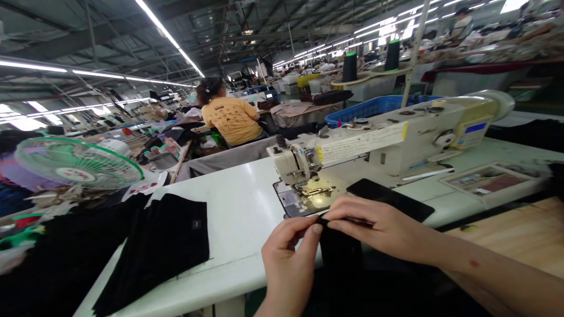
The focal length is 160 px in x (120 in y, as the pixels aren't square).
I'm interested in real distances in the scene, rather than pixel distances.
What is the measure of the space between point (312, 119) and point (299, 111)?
0.665 feet

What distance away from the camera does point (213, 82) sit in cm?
122.1

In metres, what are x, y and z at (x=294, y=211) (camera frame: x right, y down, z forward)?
(0.031, 0.187, 0.430)

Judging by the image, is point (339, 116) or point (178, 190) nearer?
point (178, 190)

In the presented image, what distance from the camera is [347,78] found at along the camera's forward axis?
57.4cm

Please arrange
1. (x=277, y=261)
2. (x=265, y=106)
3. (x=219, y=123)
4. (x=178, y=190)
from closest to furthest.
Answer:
(x=277, y=261)
(x=178, y=190)
(x=219, y=123)
(x=265, y=106)

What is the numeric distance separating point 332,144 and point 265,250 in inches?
10.61

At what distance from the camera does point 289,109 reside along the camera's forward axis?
1535 mm

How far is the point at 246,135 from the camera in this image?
1.506 metres

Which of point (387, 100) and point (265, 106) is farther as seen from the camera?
point (265, 106)

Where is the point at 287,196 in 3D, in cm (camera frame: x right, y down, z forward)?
(1.6, 15.1, 48.9)

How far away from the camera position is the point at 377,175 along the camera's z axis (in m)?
0.498

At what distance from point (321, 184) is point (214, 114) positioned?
1.276 m

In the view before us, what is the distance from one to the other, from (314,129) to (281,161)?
35.05 inches

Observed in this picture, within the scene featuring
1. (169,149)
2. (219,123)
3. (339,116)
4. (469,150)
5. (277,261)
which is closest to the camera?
(277,261)

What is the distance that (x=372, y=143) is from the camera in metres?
0.369

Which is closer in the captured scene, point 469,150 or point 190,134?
point 469,150

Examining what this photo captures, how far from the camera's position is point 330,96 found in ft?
5.236

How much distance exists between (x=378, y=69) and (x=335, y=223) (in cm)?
71.8

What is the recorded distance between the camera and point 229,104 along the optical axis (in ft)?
4.326

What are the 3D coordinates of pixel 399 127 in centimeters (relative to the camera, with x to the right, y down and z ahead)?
(25.3, -9.0, 35.9)

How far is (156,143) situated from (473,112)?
78.01 inches

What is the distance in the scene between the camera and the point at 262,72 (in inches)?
77.28
